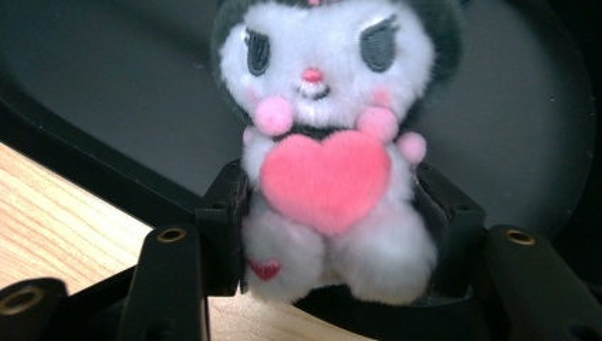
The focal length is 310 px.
### I'd like the distance from the camera to pixel <236, 90>. Tell me briefly.
About 7.2 cm from the camera.

### I'd like the distance from the camera to pixel <369, 195>. Tell me briefly.
About 6.1 cm from the camera.

### I'd like the distance from the camera to pixel <114, 229>. Tell me briefly.
About 13.3 cm from the camera.

### I'd like the distance from the camera to the black oval tray near <107, 85>. Tell me briefly.
About 13.3 cm from the camera.

### I'd like the distance from the camera to pixel <445, 24>. Tell me briefly.
About 6.5 cm from the camera.

